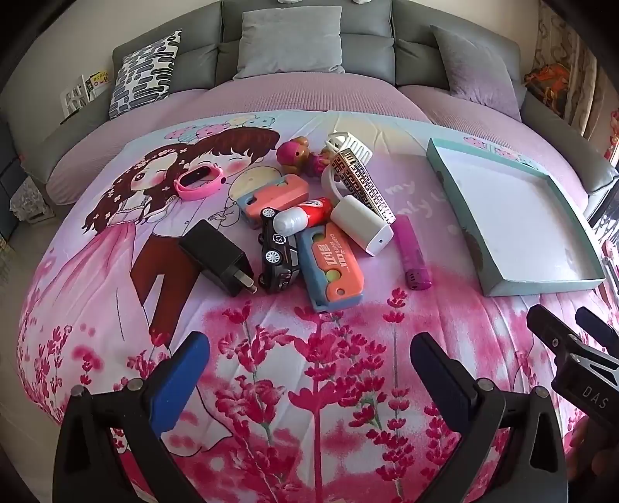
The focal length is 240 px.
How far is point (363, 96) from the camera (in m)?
0.473
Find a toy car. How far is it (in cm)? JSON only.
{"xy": [277, 255], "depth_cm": 16.4}
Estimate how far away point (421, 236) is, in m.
0.212
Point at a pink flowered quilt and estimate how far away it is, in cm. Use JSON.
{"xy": [310, 348], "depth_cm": 15.2}
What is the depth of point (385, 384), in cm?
13.5
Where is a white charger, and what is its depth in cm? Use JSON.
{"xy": [362, 224], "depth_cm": 17.4}
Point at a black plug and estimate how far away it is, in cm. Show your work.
Pixel: (217, 255)
Endpoints: (209, 275), (235, 244)
Apparent size = √((235 - 209)² + (275 - 244)²) = 40 px
True size ≈ 2.8 cm
Depth = focal length × true size / apparent size = 240 × 2.8 / 40 = 16.8 cm
